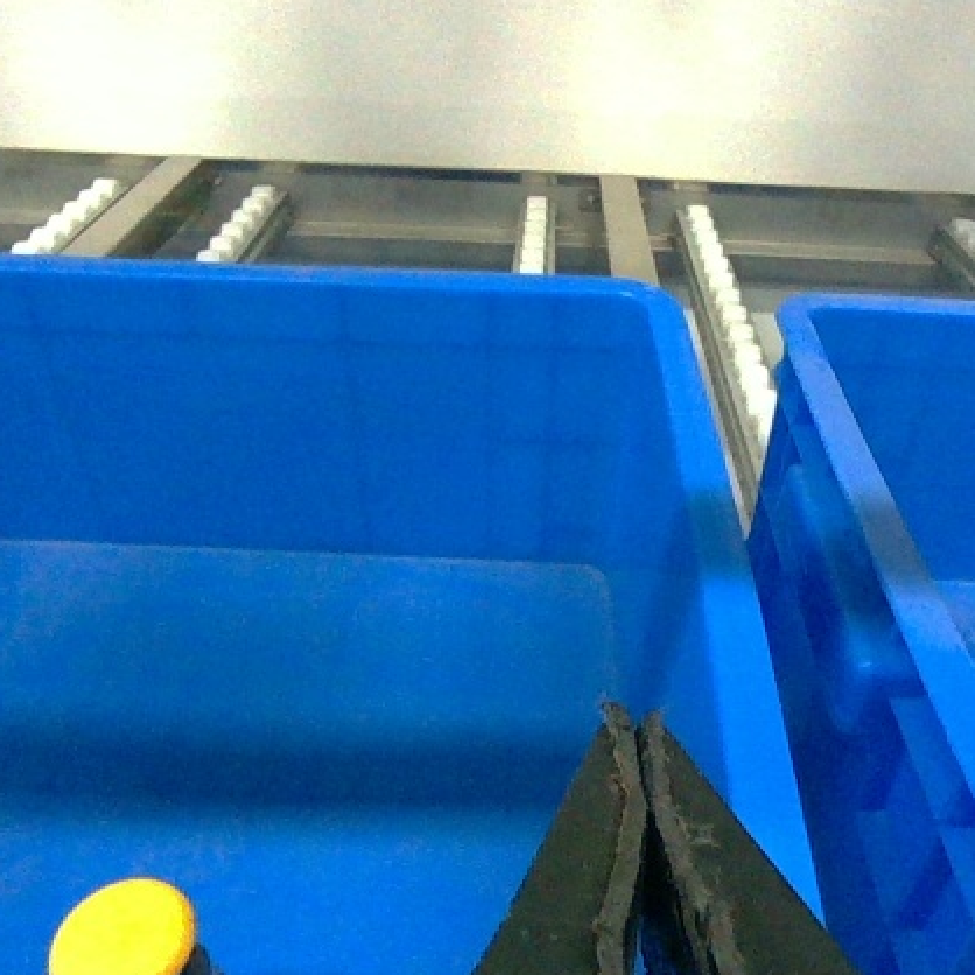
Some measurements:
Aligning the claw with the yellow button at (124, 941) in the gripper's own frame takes 5 in to the left and 6 in down.
